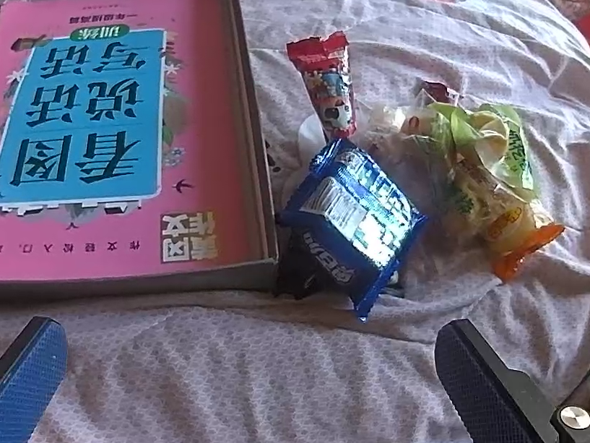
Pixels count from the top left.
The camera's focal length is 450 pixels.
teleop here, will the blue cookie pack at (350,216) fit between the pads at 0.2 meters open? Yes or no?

yes

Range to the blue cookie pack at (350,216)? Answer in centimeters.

21.0 centimeters

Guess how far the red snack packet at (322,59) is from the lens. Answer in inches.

9.9 inches

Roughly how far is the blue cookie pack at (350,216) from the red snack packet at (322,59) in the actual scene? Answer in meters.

0.100 meters

